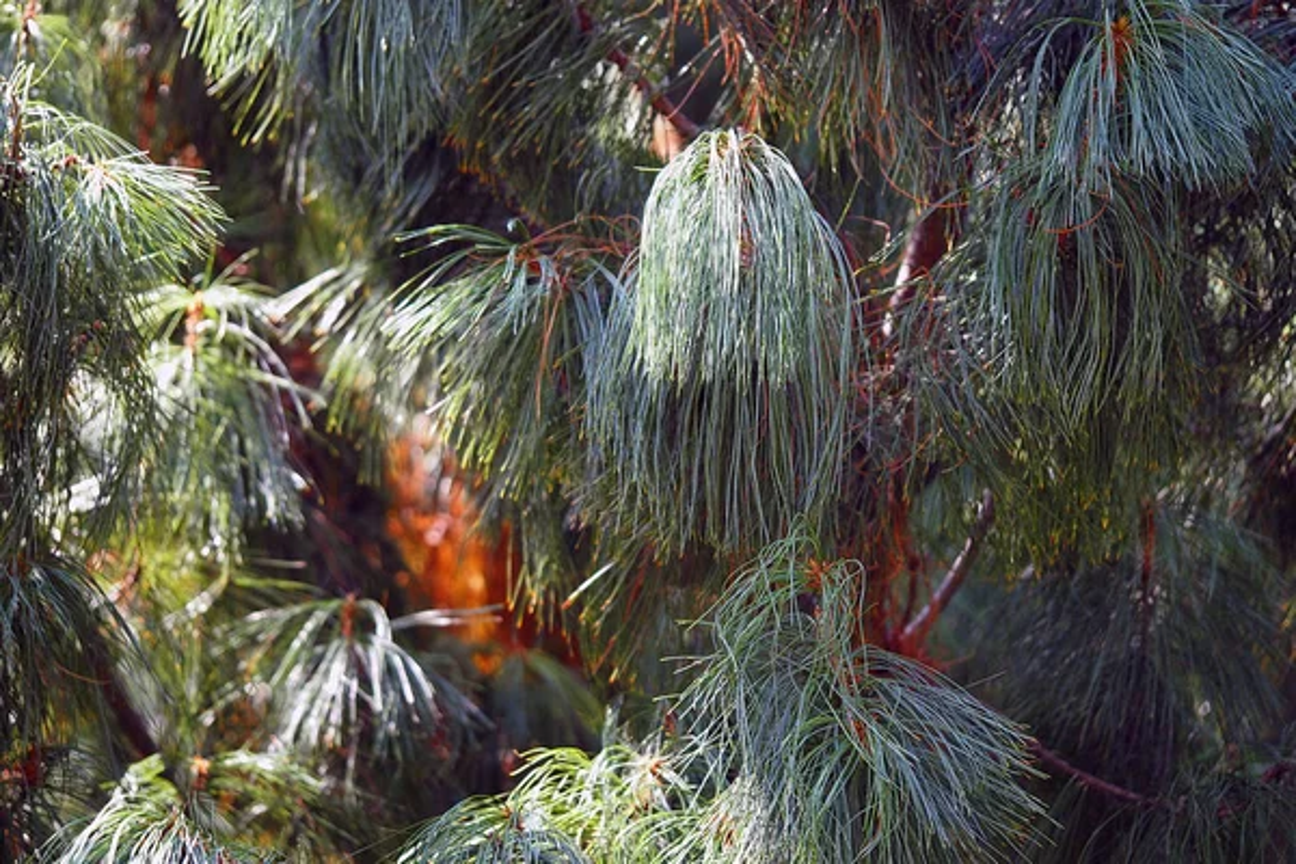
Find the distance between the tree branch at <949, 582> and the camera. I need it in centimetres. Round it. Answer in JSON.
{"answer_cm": 155}

